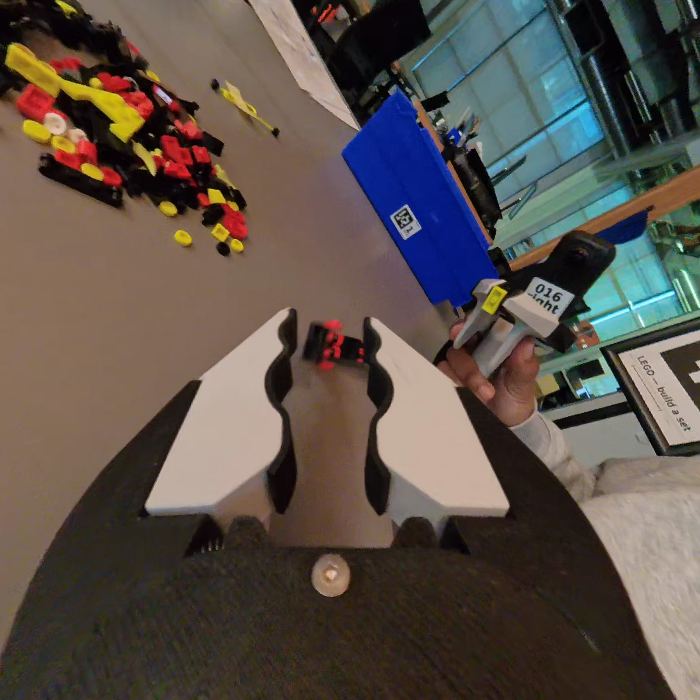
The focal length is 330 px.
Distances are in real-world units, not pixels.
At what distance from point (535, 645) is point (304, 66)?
0.658 metres

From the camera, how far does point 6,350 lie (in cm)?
9.6

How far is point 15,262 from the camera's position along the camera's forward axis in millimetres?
106

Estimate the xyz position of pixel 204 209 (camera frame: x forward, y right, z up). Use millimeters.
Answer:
(192, -87, 83)

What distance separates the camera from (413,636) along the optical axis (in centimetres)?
4.5

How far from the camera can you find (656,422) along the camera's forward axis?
0.669 m

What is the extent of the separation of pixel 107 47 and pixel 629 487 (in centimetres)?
50.0

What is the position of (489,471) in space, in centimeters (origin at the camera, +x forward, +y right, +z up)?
(7.2, 2.9, -2.6)

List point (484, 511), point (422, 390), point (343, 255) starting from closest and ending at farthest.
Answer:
point (484, 511)
point (422, 390)
point (343, 255)

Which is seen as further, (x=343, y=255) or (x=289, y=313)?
(x=343, y=255)

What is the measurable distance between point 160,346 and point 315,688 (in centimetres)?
13.0

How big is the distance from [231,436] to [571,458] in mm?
416

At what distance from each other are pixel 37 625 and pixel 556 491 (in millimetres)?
91

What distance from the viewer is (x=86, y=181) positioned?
5.25 inches

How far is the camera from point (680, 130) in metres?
3.829

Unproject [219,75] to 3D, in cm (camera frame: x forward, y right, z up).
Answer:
(27.3, -11.1, 23.2)

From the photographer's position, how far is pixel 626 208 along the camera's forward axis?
2333mm

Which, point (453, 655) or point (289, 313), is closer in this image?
point (453, 655)

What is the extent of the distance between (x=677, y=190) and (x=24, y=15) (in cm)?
318.8

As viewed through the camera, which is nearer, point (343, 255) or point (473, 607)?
point (473, 607)

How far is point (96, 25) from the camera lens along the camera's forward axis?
169 millimetres

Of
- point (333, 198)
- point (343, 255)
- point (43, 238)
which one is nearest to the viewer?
point (43, 238)

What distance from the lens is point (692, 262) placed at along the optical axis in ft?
14.352
